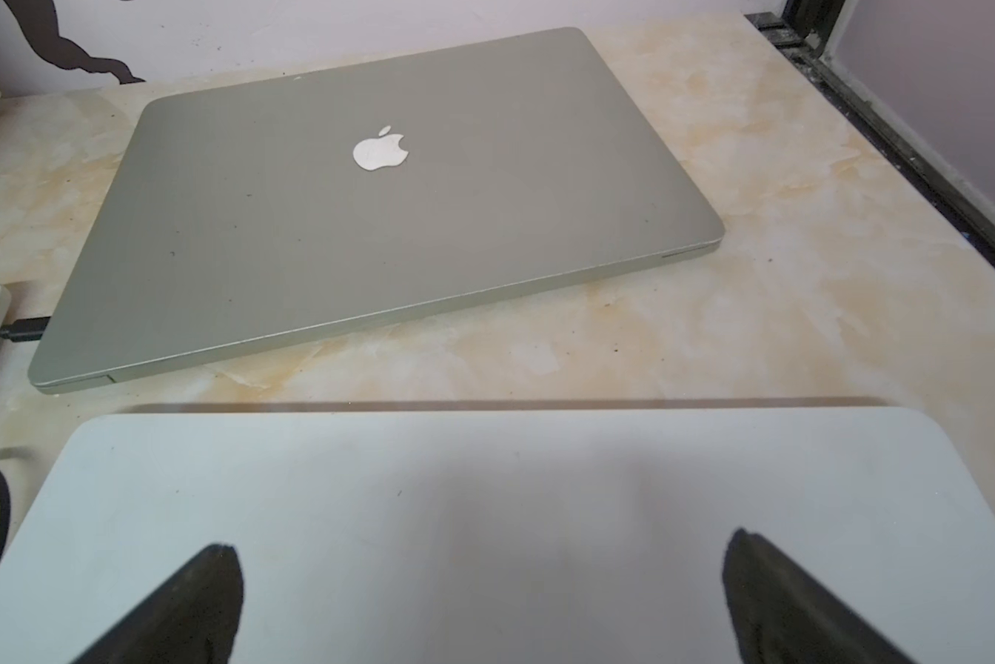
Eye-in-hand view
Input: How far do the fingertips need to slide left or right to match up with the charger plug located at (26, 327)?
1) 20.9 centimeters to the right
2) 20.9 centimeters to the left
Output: 2
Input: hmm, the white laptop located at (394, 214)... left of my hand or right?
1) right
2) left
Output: 2
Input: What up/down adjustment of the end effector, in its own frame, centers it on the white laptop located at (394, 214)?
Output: 0.7 centimeters up.
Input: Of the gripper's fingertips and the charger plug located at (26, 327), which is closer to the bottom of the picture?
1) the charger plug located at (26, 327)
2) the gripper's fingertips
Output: 2
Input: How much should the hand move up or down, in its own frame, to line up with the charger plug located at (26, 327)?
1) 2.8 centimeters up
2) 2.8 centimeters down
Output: 2
